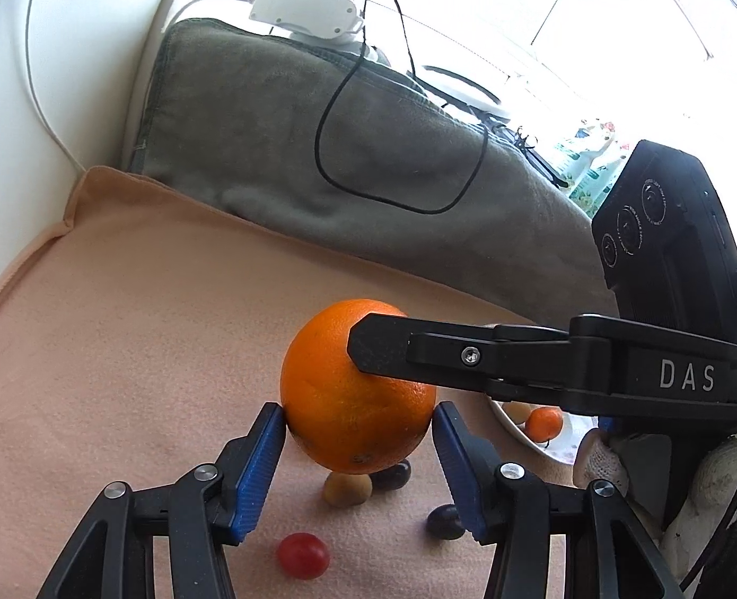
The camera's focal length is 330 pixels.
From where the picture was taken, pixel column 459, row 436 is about 0.092 m away.
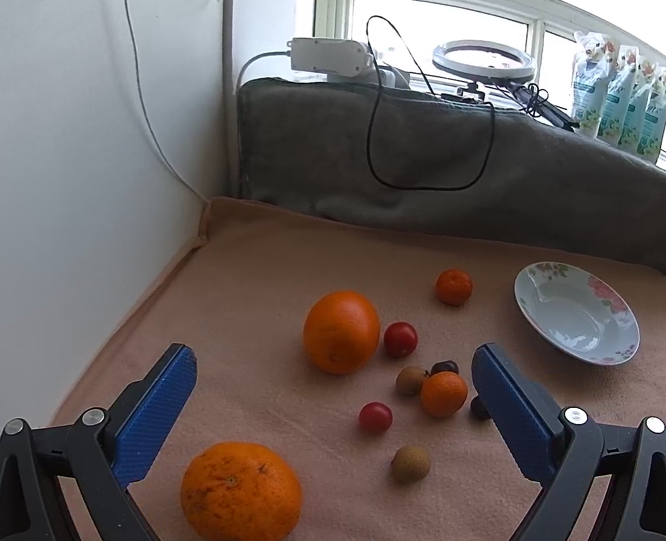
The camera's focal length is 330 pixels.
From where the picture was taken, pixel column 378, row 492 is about 0.186 m away.
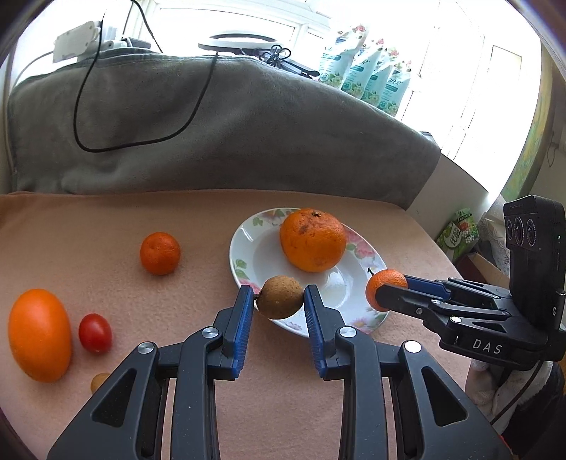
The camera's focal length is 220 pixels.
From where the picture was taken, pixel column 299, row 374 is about 0.150 m away.
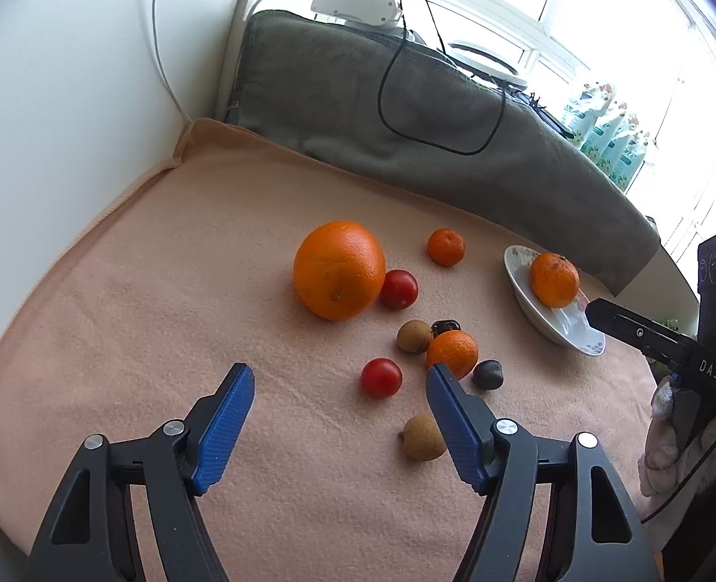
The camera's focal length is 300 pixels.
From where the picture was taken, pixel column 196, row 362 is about 0.150 m away.
